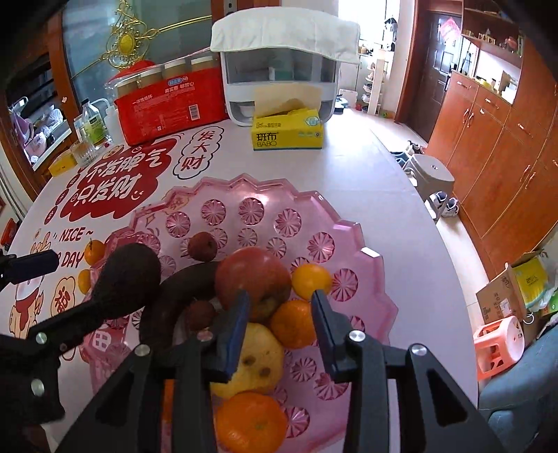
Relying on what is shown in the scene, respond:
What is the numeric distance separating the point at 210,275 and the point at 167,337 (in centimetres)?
7.4

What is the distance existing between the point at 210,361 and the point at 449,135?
2.063 m

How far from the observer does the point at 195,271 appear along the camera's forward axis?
0.645 ft

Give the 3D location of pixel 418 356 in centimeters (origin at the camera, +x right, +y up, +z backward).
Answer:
(5.3, -4.5, -6.0)

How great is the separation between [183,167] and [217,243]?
22.4 cm

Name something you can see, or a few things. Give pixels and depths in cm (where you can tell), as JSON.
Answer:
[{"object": "large orange", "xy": [251, 423]}, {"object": "red package", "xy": [173, 104], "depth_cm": 39.6}, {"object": "white appliance", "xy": [284, 59], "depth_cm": 32.5}, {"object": "worktop", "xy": [348, 174], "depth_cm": 34.1}, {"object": "red apple", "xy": [252, 275], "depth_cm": 16.3}, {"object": "pink fruit tray", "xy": [352, 240], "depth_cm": 18.0}]

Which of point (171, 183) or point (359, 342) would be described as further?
point (171, 183)

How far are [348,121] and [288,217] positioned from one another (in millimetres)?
432

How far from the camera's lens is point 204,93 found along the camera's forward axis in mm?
406

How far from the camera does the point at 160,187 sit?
0.327m

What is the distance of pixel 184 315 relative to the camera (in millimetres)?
188

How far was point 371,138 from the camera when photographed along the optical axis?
1.408 ft

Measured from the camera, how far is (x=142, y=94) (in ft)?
1.126

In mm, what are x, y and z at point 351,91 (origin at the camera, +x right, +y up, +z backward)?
(1030, 2132, -2381)

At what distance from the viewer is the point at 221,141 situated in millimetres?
414

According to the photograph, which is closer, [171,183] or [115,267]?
[115,267]

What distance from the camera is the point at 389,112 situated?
2.397m

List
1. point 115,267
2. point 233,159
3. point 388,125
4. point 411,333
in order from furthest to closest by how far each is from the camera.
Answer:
point 388,125
point 233,159
point 411,333
point 115,267
